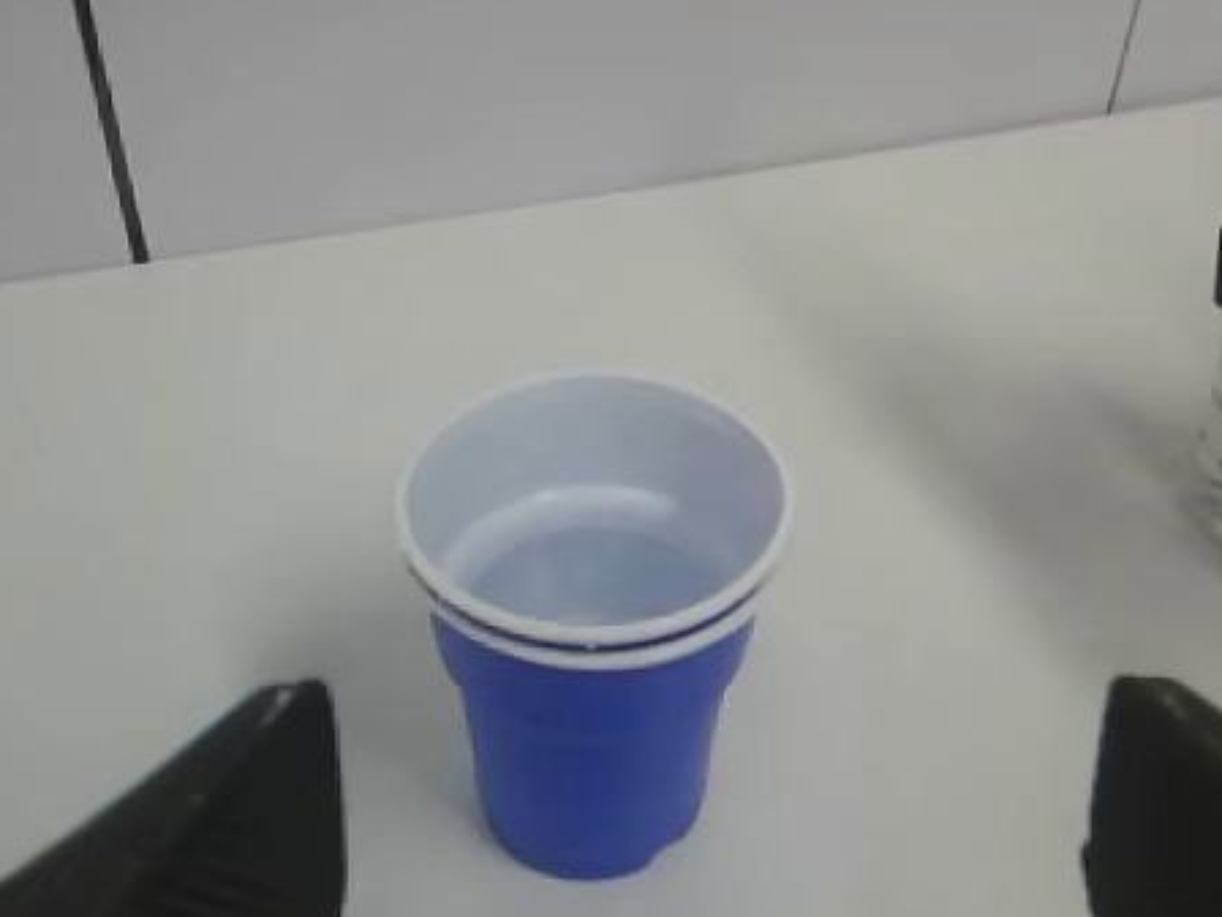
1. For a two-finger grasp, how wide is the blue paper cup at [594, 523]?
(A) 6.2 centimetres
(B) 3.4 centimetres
A
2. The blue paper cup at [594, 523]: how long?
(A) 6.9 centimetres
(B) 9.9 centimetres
B
